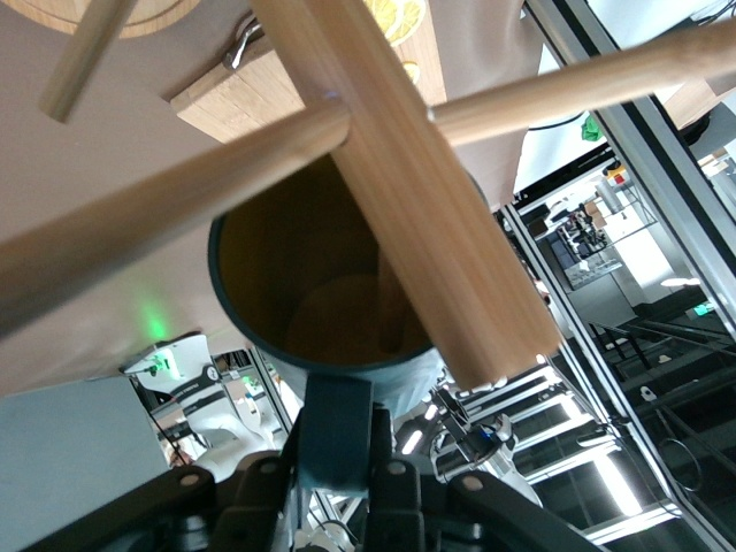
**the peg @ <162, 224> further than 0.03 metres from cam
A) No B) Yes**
B

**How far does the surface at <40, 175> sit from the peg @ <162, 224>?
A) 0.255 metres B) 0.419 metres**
B

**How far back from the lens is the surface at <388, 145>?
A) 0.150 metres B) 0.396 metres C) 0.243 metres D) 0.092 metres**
D

